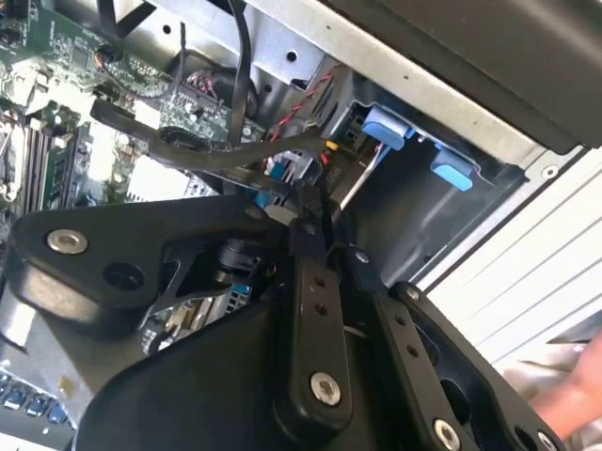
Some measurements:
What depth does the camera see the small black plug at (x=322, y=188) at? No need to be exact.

The depth is 0.15 m.

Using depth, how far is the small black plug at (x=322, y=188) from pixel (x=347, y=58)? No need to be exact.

Around 0.05 m.

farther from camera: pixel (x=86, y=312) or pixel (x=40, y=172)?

That's pixel (x=40, y=172).

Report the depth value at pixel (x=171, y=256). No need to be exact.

About 0.09 m from the camera.

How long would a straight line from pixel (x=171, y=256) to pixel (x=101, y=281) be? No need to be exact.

Best guess: 0.02 m.

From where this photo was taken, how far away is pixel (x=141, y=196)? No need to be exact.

Roughly 0.33 m from the viewpoint.

